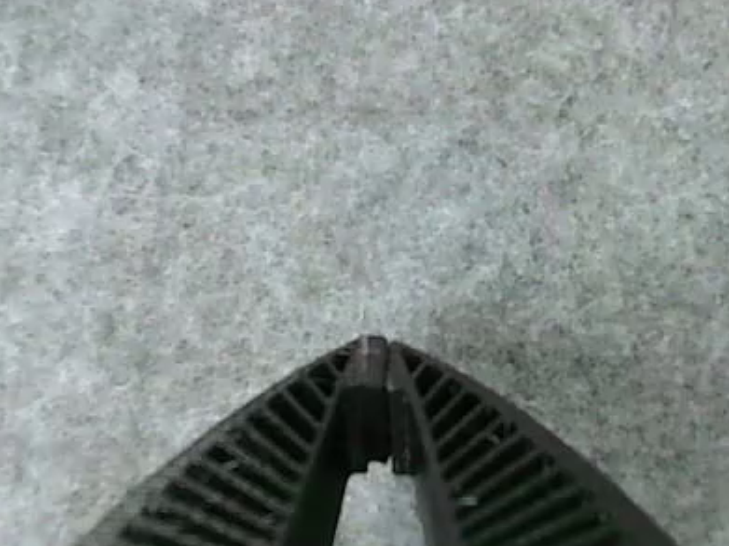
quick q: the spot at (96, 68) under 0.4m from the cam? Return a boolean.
true
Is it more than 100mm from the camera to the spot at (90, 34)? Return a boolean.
true
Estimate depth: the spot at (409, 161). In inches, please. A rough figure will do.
Somewhere near 5in.
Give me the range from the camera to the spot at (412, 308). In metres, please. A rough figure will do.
Around 0.14m.
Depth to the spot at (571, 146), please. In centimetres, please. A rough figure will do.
I'd say 13cm.
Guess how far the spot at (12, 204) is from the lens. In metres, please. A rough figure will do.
Close to 0.15m.
